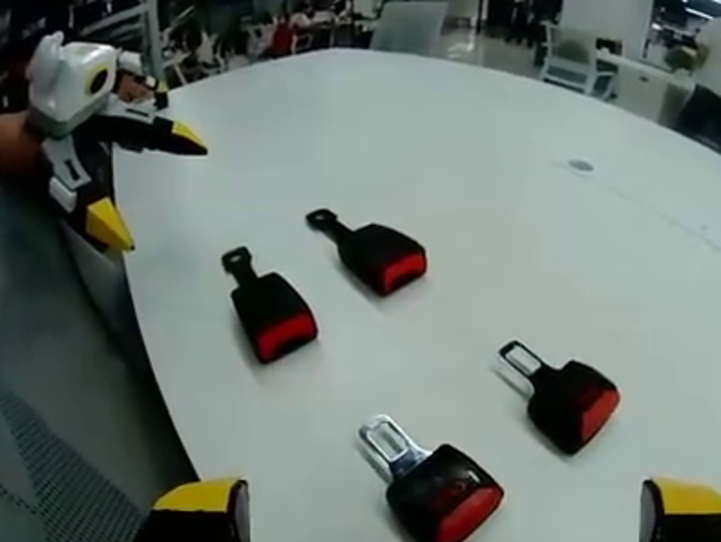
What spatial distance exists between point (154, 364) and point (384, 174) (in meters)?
0.358

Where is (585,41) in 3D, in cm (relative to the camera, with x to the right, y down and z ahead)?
(156.6, -184.6, 221.2)

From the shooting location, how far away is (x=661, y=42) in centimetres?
204.2

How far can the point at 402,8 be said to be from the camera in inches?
60.85

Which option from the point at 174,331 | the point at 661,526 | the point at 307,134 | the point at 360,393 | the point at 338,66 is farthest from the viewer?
the point at 338,66

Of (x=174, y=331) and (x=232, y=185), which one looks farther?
(x=232, y=185)

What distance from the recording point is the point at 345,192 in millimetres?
470

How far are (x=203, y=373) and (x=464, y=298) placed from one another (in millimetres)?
223

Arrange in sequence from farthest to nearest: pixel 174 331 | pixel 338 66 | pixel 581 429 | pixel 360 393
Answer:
pixel 338 66 > pixel 174 331 > pixel 360 393 > pixel 581 429

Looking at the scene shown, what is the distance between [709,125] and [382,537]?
8.719 ft

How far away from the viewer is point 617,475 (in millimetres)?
180

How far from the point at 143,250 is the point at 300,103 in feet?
1.790

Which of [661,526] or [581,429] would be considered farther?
[581,429]

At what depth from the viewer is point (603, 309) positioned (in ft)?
0.983

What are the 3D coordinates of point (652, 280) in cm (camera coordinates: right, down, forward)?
(31.0, 0.0, 33.1)

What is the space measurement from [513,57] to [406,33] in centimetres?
255.6

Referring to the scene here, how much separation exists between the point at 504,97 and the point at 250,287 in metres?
0.816

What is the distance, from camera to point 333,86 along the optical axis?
935 millimetres

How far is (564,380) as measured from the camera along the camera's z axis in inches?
8.50

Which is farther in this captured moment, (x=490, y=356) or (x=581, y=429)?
(x=490, y=356)

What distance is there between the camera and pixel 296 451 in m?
0.222

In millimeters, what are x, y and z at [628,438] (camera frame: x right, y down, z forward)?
(180, 111, 199)

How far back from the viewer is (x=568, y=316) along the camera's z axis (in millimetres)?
295
